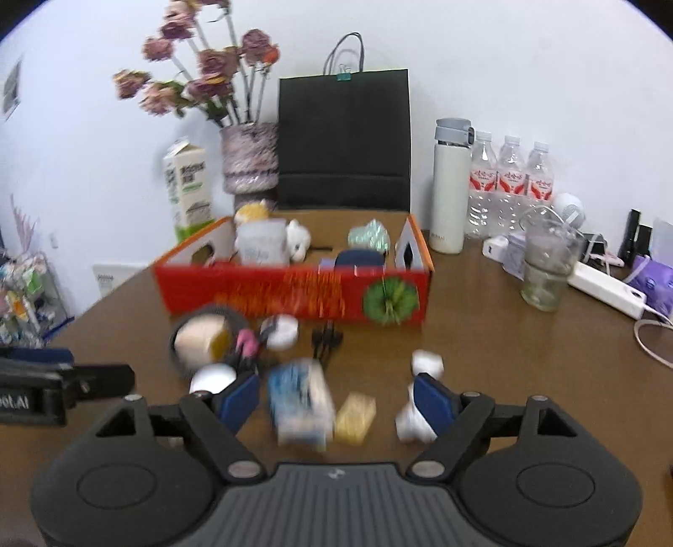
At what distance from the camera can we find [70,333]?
1.101 feet

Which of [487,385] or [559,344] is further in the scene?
[559,344]

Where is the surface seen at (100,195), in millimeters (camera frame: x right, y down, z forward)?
(-857, -390, 839)

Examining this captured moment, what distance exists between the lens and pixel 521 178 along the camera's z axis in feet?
1.641

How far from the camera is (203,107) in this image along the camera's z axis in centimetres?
50.3

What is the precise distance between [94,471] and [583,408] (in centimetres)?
32.8

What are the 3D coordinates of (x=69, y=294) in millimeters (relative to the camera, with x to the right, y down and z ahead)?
(-1424, -49, 1205)

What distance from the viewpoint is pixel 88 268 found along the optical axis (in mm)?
1048

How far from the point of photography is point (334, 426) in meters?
0.217

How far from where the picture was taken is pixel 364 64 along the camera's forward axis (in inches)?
19.77

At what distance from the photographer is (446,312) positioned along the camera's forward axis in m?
0.359

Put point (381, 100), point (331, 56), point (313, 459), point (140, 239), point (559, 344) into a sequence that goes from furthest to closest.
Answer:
point (140, 239), point (331, 56), point (381, 100), point (559, 344), point (313, 459)

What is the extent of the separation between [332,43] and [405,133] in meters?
0.288

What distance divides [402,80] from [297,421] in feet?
1.702

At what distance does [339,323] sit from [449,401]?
24.0 cm

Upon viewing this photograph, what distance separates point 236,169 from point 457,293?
47.0cm

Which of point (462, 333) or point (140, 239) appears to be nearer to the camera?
point (462, 333)

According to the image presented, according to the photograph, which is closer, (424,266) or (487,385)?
(487,385)

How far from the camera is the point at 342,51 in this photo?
1.625 ft

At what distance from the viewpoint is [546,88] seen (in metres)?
0.418

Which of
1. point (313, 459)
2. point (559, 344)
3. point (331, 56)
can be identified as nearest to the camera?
point (313, 459)

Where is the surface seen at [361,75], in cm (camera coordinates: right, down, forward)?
(4.2, -39.9, 44.2)

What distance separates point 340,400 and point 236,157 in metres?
0.516
